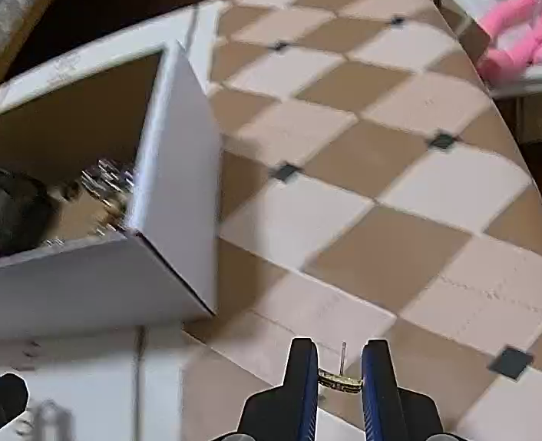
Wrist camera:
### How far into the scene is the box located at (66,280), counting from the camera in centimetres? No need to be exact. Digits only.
18

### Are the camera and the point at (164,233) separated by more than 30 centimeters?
no

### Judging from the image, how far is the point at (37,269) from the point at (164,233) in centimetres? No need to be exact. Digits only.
6

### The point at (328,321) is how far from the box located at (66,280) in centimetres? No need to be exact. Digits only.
11

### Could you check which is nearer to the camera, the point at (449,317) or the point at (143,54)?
point at (449,317)

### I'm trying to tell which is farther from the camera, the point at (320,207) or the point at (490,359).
point at (320,207)

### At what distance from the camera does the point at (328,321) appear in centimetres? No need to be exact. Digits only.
19

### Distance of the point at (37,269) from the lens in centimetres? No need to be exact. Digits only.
17

